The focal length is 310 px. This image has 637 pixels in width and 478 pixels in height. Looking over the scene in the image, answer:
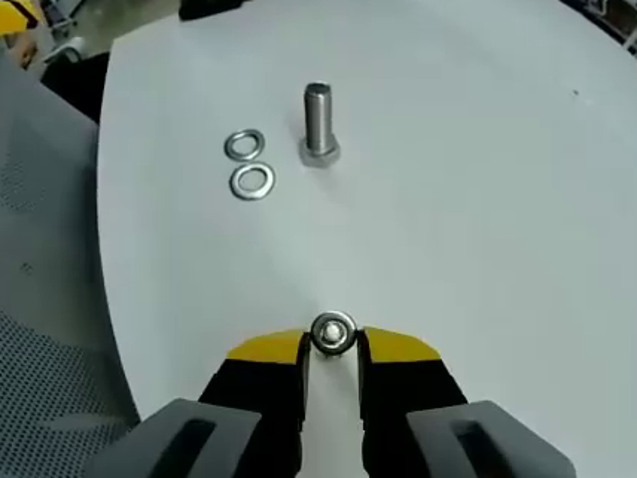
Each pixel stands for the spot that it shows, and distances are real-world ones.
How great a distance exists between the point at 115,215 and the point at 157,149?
7.5 centimetres

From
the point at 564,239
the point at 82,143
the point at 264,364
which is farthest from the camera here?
the point at 82,143

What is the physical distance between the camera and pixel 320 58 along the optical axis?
31.6 centimetres

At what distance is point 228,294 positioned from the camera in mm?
197

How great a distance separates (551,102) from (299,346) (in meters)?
0.405

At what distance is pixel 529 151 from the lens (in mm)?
250

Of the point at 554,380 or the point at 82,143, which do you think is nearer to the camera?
the point at 554,380

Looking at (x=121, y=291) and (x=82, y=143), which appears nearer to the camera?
(x=121, y=291)

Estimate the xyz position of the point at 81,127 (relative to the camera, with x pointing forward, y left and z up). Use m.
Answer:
(0.262, 0.268, 0.112)

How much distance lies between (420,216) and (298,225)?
0.289ft

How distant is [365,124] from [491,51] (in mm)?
268

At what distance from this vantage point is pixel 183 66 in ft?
1.059

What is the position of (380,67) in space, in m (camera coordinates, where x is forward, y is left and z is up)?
(0.307, -0.069, 0.187)

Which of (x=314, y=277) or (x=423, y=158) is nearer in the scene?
(x=314, y=277)

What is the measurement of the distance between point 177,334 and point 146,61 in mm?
369

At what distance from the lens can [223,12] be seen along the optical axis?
39.7 cm

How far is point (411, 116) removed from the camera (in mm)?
269

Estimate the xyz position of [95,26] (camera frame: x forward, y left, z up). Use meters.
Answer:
(2.253, 2.557, 2.249)

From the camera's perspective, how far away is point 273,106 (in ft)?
0.911

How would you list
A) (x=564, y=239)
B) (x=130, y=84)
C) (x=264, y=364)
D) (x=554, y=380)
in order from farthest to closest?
(x=130, y=84)
(x=564, y=239)
(x=554, y=380)
(x=264, y=364)

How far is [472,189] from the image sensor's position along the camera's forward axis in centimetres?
23.1

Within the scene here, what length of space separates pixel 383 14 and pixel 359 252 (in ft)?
1.275

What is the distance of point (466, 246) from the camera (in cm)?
20.9
